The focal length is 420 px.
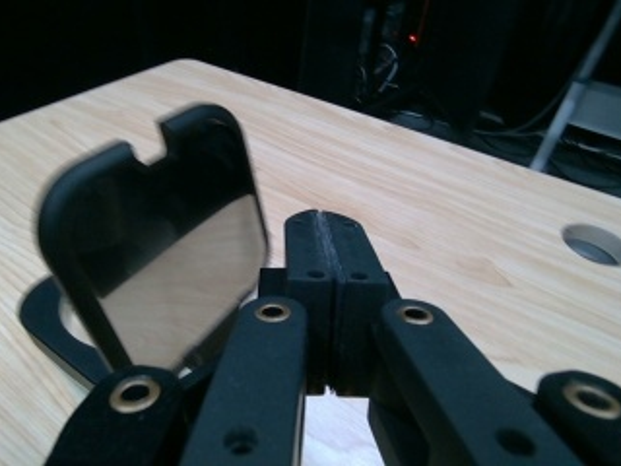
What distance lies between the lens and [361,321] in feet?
0.27

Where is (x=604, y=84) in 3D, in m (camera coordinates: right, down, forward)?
(0.918, -0.465, 1.371)

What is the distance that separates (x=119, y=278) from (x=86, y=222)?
19 mm

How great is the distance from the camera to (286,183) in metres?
0.38

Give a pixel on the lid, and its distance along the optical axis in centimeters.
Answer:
(156, 241), 11.8 centimeters

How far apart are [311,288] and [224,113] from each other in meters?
0.07

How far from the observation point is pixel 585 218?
0.37 meters

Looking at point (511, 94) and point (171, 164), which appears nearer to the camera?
point (171, 164)

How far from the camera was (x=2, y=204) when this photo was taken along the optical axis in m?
0.33

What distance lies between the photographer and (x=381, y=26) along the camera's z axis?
5.410 ft

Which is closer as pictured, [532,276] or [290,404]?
[290,404]

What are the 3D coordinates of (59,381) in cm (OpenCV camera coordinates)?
(-13.9, 8.2, 22.4)

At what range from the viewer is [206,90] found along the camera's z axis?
527 millimetres

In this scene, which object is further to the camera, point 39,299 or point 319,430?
point 319,430

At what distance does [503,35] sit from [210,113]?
1467 mm

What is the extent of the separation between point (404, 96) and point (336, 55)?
476 mm

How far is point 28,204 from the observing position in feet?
1.10

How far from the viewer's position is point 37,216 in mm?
93
